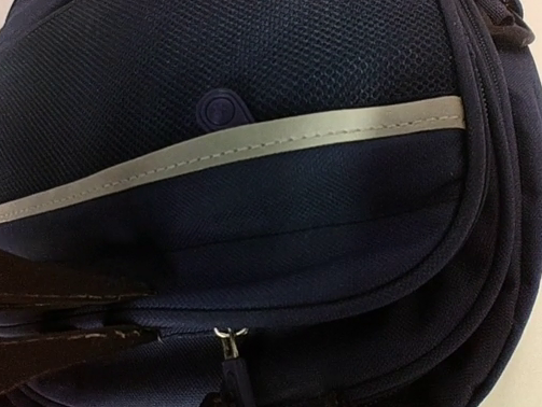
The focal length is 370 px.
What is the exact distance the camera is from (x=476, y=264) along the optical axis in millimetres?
89

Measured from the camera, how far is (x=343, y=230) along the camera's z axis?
96mm

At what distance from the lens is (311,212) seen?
0.320 feet

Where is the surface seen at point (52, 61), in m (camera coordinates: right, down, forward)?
(-0.084, -0.055, 0.119)

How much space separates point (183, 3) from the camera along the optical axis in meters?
0.108

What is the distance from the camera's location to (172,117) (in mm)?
105

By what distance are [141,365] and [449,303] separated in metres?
0.094

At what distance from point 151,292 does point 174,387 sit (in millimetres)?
32

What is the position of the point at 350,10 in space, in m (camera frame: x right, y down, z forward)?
(0.022, -0.056, 0.095)

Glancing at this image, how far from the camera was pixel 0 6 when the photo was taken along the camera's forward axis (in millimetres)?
454

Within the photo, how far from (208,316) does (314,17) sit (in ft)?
0.289

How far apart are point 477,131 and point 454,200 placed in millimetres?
20

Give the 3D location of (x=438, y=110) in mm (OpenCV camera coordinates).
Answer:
(44, -25, 89)

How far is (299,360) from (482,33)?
117 millimetres

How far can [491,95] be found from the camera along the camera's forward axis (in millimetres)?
92

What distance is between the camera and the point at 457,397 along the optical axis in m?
0.086

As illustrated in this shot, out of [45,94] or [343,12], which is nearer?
[343,12]

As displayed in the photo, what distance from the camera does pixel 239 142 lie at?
9.9 cm

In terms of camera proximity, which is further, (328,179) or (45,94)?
(45,94)

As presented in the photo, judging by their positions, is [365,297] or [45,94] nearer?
[365,297]

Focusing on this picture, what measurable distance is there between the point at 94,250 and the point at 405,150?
98 millimetres
